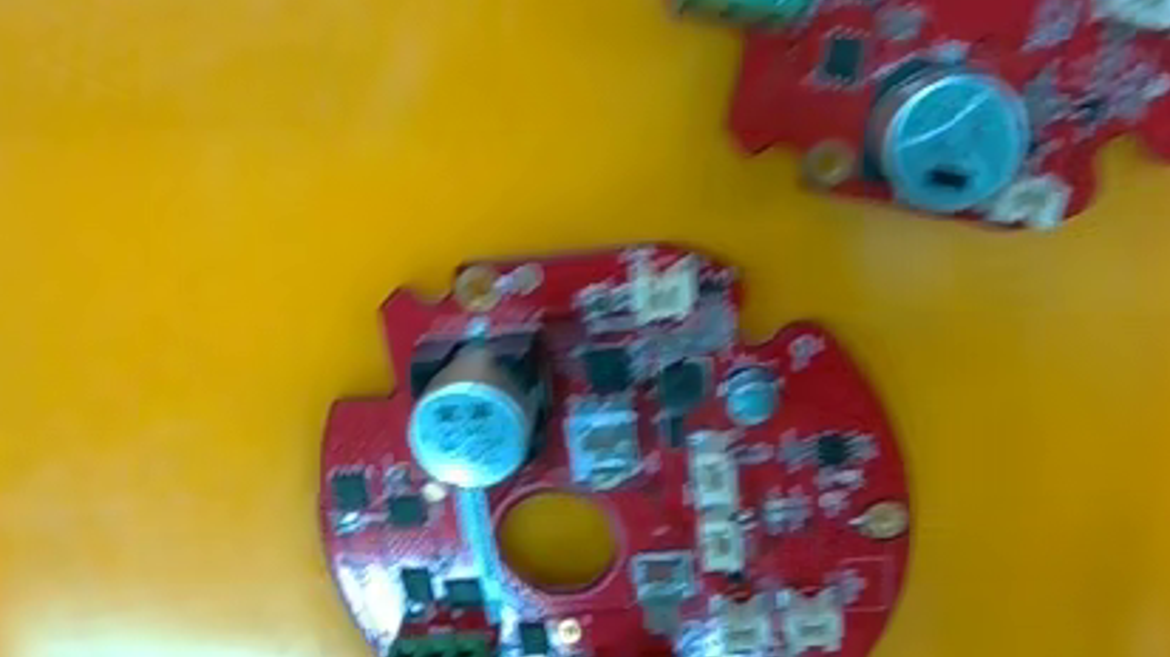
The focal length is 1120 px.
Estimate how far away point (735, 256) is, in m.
0.16
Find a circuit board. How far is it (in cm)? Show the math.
Location: (749, 522)
Edge pixels: (331, 561), (908, 503)
Size in pixels = sqrt((908 - 331)^2 + (561 - 503)^2) = 580 px
Actual size: about 9.1 cm
Distance = focal length * actual size / size in pixels = 1120 * 9.1 / 580 = 17.6 cm
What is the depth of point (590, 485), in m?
0.17
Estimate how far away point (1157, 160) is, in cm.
14.8
